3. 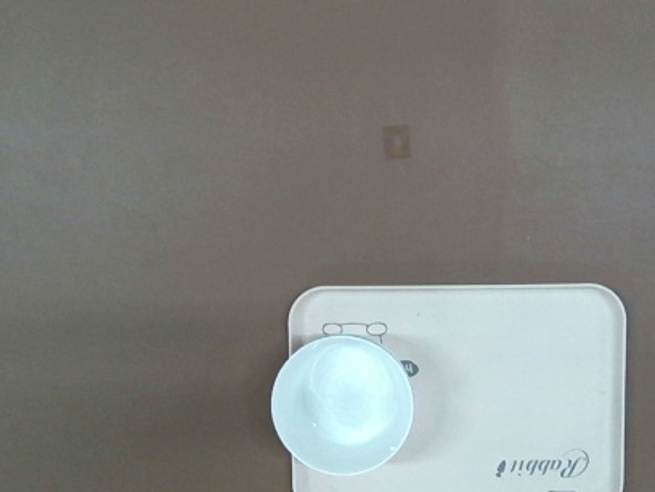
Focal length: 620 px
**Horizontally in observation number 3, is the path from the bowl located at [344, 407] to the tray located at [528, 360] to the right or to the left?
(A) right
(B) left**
(A) right

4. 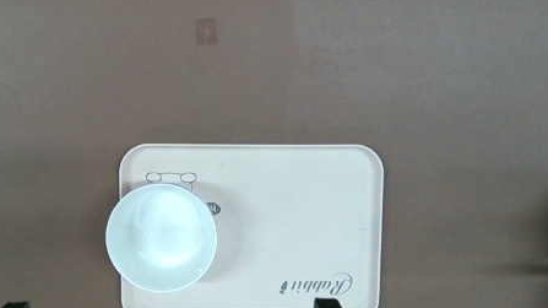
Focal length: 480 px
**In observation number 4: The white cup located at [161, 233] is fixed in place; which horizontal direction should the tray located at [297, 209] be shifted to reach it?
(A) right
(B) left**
(B) left

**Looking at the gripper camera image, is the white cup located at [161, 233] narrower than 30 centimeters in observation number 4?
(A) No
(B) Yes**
(B) Yes

